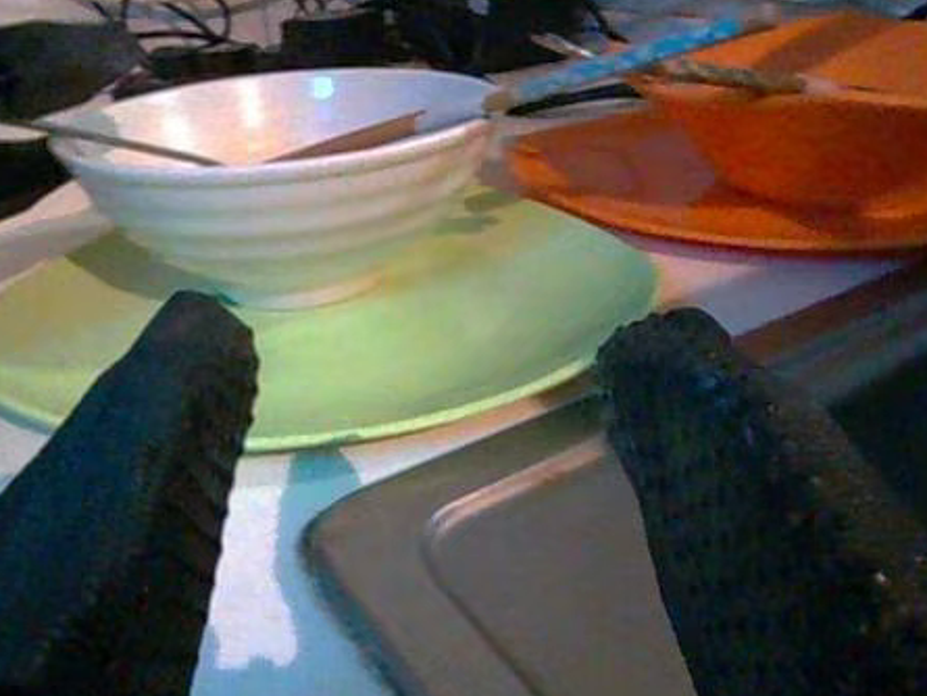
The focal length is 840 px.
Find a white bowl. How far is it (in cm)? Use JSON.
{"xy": [286, 234], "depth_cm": 24.6}
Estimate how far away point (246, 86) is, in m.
0.347
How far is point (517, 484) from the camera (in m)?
0.206
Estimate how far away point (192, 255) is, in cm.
26.1
